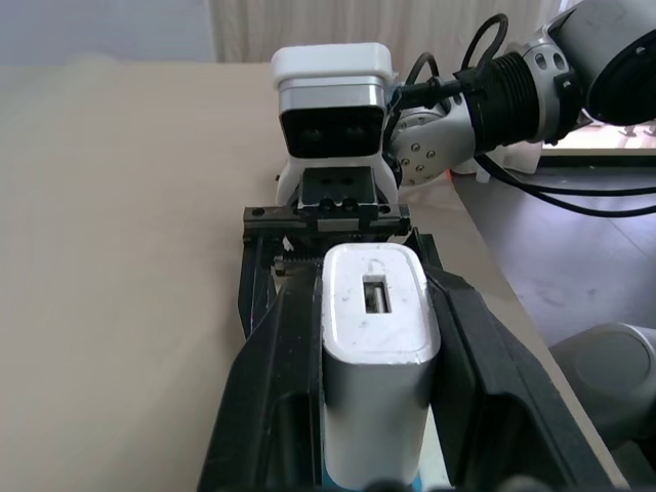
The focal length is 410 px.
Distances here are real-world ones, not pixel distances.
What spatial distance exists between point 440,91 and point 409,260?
18.9 cm

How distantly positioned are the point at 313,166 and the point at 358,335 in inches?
5.51

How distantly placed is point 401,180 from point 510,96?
0.086 metres

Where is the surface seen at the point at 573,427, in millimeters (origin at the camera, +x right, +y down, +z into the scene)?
(36, 26, 59)

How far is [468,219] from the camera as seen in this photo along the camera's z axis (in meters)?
0.294

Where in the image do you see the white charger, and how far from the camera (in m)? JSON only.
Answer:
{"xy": [374, 339], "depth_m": 0.074}

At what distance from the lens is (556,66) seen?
247 millimetres

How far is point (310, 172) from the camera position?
0.661 ft

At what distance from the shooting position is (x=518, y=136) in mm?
272

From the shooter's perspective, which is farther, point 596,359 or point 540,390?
point 596,359

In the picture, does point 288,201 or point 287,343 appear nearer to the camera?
point 287,343

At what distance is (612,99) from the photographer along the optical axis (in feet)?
0.797

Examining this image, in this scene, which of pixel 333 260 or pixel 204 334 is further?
pixel 204 334

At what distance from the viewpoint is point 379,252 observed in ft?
0.315

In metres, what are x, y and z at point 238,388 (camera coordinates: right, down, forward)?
(-0.014, 0.022, 0.062)

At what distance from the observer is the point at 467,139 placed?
271mm

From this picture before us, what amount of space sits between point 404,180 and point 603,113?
129 mm

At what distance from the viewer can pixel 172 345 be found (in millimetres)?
204
